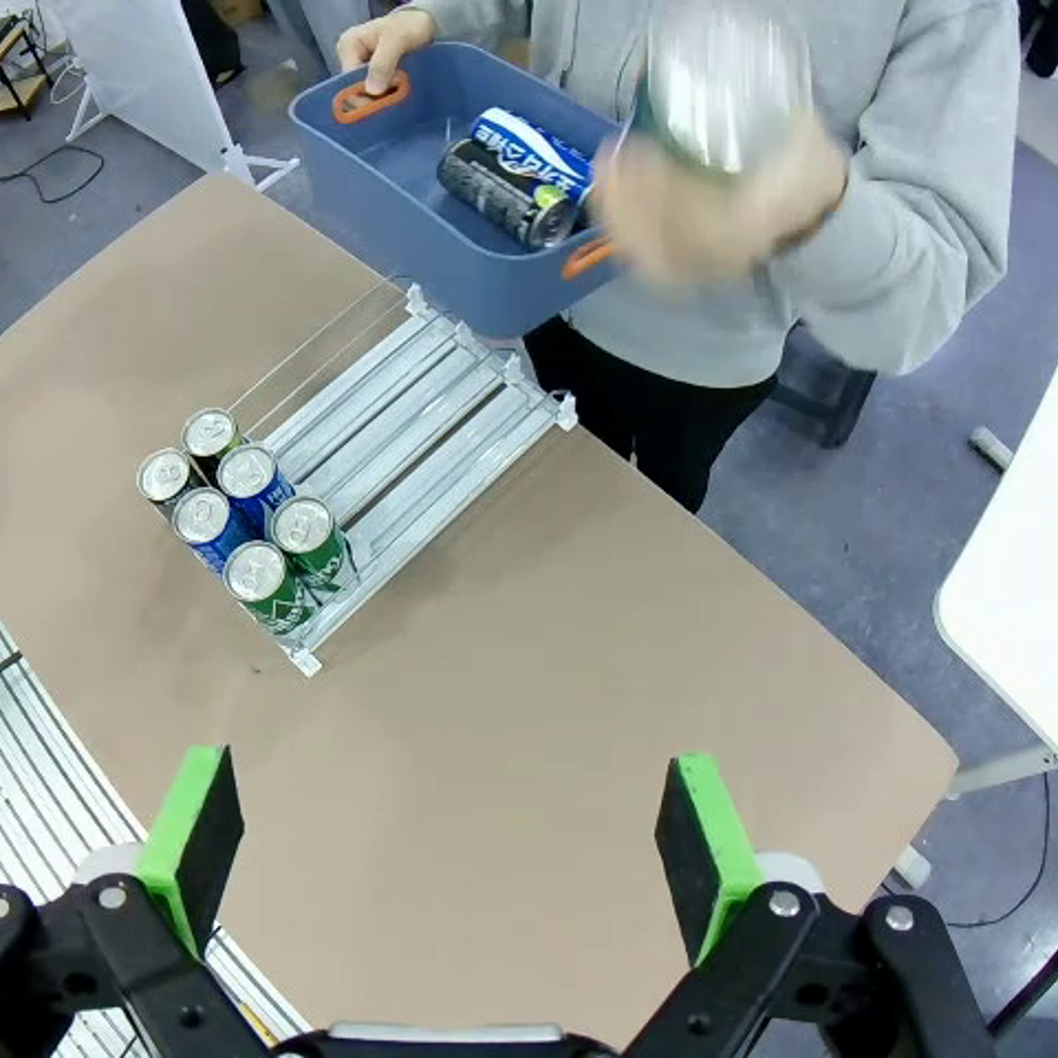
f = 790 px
(1) In this image, is the silver-topped can at (263,583) narrower than 6 centimeters? (yes/no)
Solution: yes
(2) When you look at this photo, can you tell me which of the two, the silver-topped can at (263,583) or the rack at (400,424), is positioned farther away from the camera that took it?
Solution: rack
(3) How far into the scene is the black can at (527,208), counting from the camera? I need it in cm. Roughly is fine.
Solution: 56
